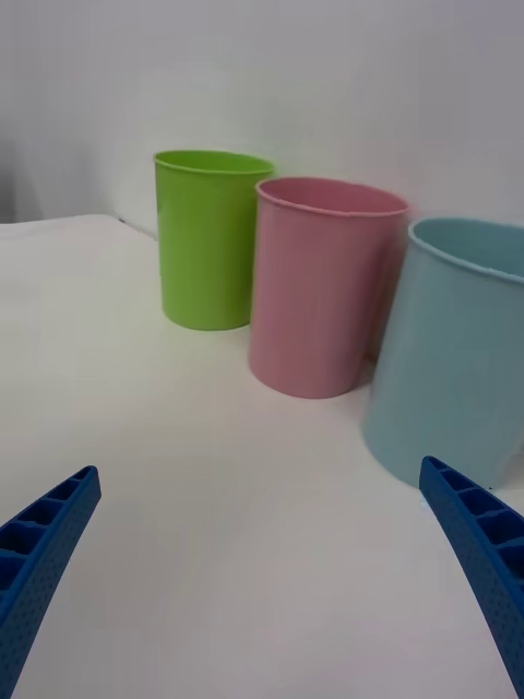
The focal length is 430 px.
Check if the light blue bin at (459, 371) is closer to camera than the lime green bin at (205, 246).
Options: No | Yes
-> Yes
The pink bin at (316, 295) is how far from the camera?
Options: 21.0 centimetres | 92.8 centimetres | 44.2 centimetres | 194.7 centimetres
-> 44.2 centimetres
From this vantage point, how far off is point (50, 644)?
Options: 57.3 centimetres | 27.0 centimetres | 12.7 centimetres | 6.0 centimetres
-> 27.0 centimetres
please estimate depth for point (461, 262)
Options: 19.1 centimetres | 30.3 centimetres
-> 30.3 centimetres
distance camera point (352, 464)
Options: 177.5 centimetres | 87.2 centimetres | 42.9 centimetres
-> 42.9 centimetres
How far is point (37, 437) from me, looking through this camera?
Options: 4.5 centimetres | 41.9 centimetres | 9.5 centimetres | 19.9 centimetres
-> 41.9 centimetres
